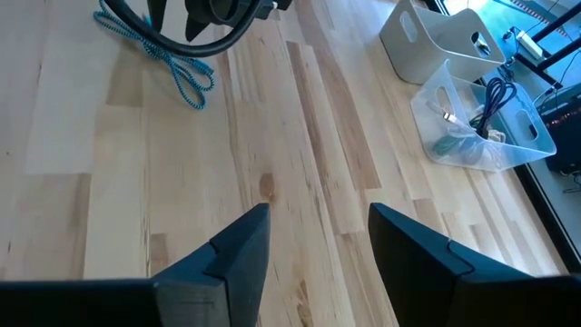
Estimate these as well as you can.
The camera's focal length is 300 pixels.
> Advance the TCP 0.3 metres along its approach direction: would it remain short of the beige bin at [427, 36]?
yes
> Is the white bin at [455, 146] leftwards compared to the claw?
no
> In the wrist-mounted camera's picture, how far above or below the tool's aim does the beige bin at [427, 36] appear? Tell me briefly.
Target offset 0.079 metres up.
> My fingers vs the beige bin at [427, 36]: how far apart, left to right? Tell me briefly.
Best guess: 0.184 metres to the right.
> If the end effector travels 0.2 metres straight along where it's pointed, does it stop short of the white bin at [455, 146]?
yes
